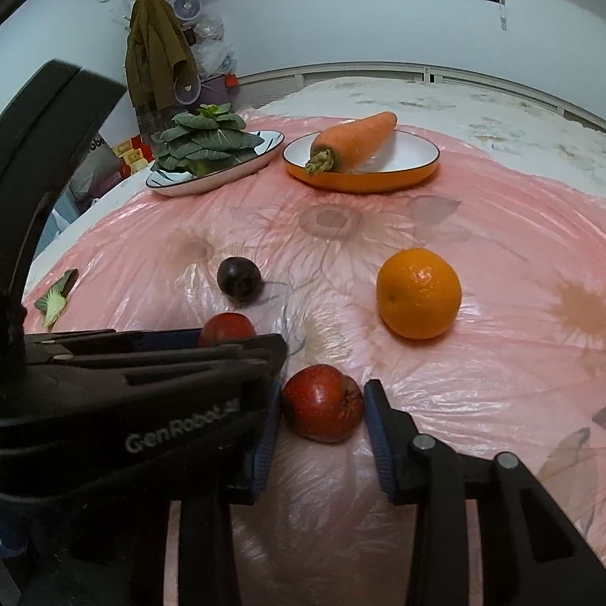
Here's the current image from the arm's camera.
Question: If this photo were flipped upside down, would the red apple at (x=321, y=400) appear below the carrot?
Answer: no

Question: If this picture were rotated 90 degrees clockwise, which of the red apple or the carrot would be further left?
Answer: the red apple

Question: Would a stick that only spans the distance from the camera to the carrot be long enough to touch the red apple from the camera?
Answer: yes

